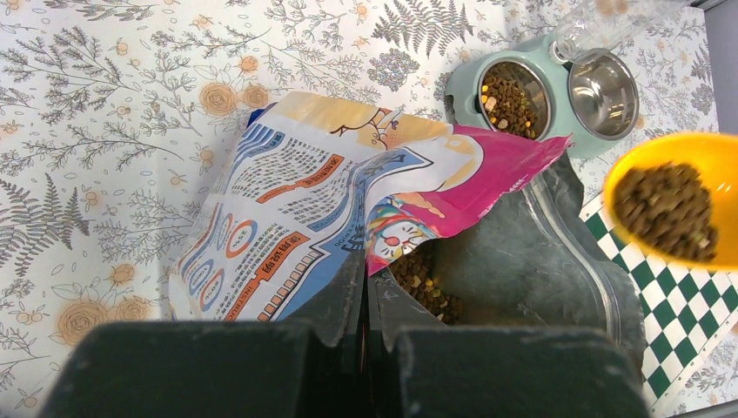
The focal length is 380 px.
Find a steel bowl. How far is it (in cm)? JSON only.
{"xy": [603, 91], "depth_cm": 56.1}
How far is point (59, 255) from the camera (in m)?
0.360
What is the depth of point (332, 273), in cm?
14.8
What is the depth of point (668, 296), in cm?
60.1
